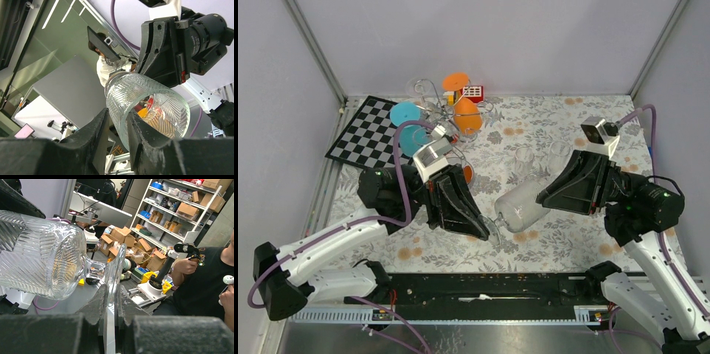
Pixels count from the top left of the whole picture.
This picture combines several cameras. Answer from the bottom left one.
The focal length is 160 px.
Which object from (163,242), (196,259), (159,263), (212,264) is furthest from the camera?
(163,242)

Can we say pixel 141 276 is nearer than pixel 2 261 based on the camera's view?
No

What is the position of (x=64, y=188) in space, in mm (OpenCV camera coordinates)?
(-226, -338, 674)

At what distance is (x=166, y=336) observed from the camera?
0.03 m

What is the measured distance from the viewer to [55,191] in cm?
65.6

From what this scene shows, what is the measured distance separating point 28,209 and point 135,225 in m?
4.41

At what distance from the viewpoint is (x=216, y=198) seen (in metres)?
3.02

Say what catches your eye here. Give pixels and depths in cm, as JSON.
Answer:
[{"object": "black shirt", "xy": [215, 285], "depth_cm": 83.8}]

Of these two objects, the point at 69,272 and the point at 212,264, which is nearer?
the point at 69,272

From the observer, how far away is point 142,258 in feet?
10.76

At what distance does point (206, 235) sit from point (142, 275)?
1891 mm

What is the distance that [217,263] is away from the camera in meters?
0.84

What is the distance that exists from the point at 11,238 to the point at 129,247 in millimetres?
3443

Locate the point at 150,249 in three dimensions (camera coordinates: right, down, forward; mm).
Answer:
(784, -389, 3707)

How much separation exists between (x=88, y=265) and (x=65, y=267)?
0.83 inches

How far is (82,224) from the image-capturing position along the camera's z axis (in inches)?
47.56

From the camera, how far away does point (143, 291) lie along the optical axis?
3.216 ft

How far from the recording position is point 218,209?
3.19 metres
